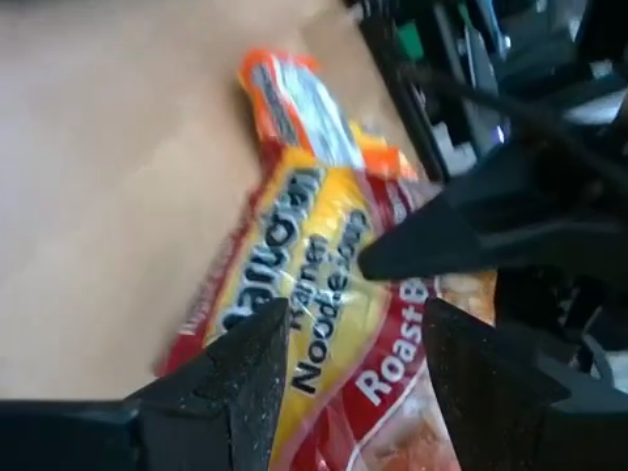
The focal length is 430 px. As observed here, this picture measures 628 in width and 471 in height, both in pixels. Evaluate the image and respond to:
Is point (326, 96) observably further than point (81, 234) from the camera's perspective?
Yes

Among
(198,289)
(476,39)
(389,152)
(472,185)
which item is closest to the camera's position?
(472,185)

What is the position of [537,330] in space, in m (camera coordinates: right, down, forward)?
(0.092, 0.039, 0.173)

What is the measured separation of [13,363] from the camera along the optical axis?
139mm

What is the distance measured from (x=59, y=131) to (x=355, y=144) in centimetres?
23.3

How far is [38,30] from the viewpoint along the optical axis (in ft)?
0.583

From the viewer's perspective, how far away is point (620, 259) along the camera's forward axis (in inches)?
5.09

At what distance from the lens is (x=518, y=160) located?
5.82 inches

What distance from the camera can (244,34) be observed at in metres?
0.318

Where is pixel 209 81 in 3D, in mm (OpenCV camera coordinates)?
(-66, -97, 269)

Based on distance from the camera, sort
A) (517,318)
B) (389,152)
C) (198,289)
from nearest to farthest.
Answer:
1. (517,318)
2. (198,289)
3. (389,152)

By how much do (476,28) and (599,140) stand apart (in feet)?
3.285

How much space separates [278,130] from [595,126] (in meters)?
0.187

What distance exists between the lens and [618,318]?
15.9 cm

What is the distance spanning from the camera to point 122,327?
0.175 m

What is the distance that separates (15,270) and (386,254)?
5.09 inches

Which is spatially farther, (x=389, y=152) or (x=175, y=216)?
(x=389, y=152)

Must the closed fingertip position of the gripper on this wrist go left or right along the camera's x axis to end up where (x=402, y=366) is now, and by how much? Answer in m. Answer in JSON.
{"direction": "right", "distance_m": 0.023}

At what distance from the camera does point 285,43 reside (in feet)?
1.227

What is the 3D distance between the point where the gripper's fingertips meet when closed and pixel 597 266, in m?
0.082

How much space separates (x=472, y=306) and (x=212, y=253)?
0.135 meters

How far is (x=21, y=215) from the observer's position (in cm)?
15.3

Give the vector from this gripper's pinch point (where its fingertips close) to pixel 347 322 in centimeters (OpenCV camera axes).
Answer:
(0.2, 1.2, 5.0)

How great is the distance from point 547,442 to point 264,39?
0.350 metres

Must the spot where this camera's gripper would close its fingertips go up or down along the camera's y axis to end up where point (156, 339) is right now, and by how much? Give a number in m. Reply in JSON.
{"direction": "down", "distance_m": 0.026}

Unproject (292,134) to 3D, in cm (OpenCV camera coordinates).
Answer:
(-1.4, -6.7, 27.9)

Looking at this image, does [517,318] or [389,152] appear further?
[389,152]
